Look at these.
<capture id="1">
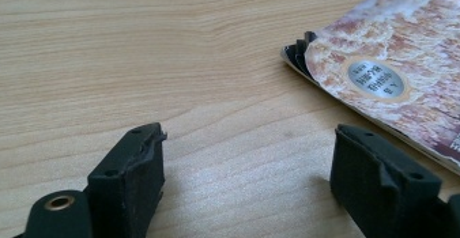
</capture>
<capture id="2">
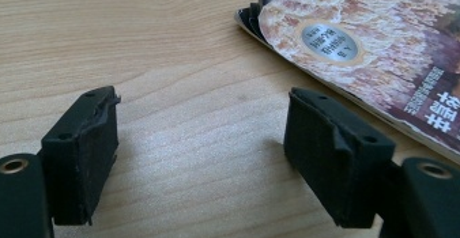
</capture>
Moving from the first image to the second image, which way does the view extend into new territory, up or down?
down
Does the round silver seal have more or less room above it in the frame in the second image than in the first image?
less
